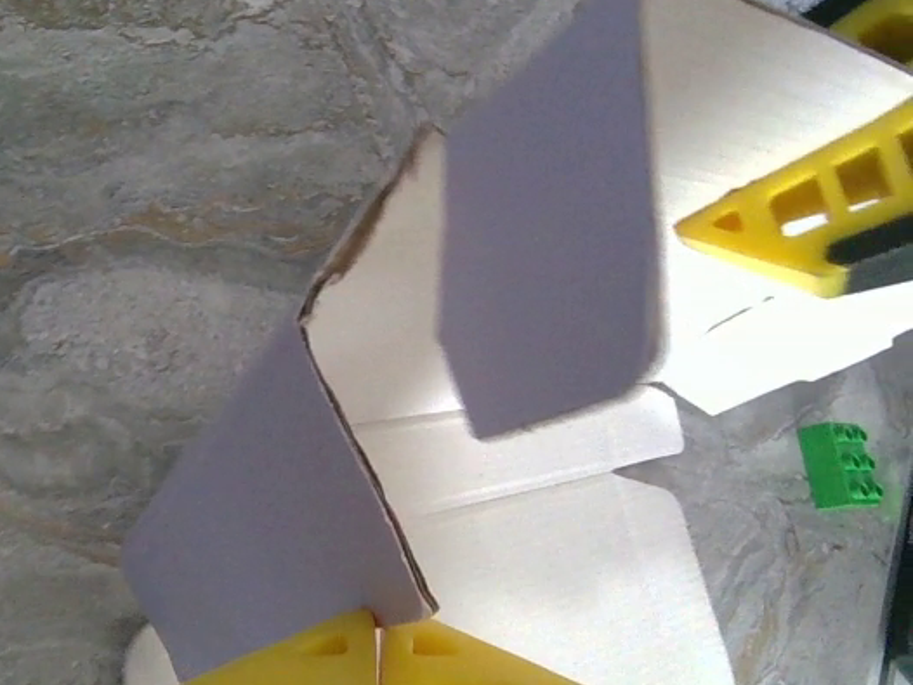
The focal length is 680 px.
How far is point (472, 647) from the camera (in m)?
0.078
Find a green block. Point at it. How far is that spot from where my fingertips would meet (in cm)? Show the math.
Where the fingertips would meet: pixel (375, 654), depth ≈ 9.3 cm
Green block: pixel (837, 462), depth ≈ 38.2 cm
Forward = object depth - fingertip depth = 38.2 - 9.3 = 28.9 cm
Right of the fingertips ≈ 26.6 cm
Down from the fingertips ≈ 0.1 cm
Distance = sqrt(forward^2 + right^2 + down^2) = sqrt(28.9^2 + 26.6^2 + 0.1^2) = 39.3 cm
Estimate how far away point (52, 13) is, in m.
0.244
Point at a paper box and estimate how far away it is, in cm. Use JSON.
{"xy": [483, 306], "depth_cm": 8.8}
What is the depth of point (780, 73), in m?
0.102
